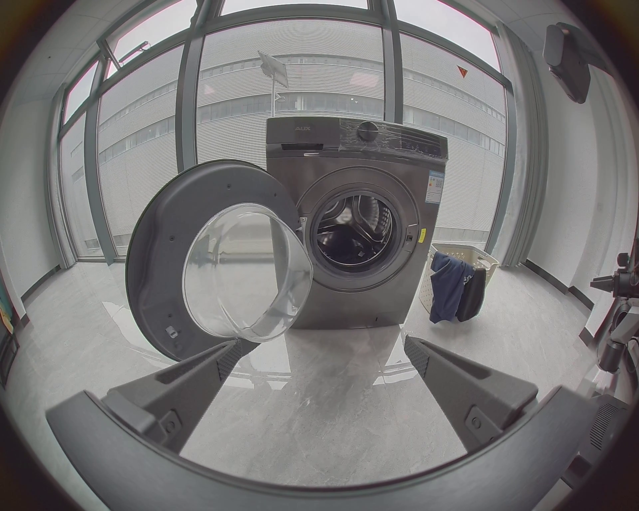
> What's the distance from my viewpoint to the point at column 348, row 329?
I'd estimate 76 cm.
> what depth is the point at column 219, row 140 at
Close to 102 cm.
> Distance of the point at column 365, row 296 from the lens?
The point at column 365, row 296 sits about 68 cm away.
